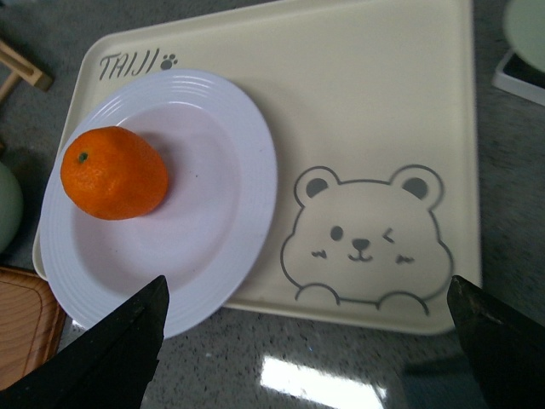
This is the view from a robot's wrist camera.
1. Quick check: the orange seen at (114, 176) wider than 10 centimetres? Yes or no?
No
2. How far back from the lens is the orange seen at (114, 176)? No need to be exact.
9 inches
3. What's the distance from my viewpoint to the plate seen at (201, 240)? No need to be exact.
11 inches
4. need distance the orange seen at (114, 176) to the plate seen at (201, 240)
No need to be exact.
3 inches
